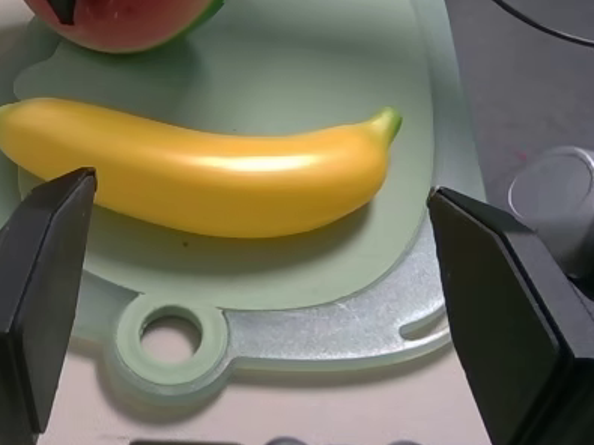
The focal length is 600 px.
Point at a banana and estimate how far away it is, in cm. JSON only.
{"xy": [208, 184], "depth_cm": 19.0}
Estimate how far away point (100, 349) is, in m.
0.18
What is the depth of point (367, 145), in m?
0.21
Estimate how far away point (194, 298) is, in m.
0.19
